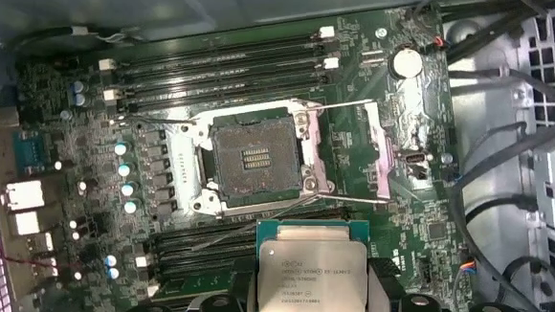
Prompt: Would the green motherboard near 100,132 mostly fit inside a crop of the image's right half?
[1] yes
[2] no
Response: 2

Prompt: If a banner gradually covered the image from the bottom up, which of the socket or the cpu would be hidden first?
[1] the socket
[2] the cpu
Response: 2

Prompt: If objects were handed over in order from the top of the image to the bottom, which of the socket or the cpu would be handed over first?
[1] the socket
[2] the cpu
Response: 1

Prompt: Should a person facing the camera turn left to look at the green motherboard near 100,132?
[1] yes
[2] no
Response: 2

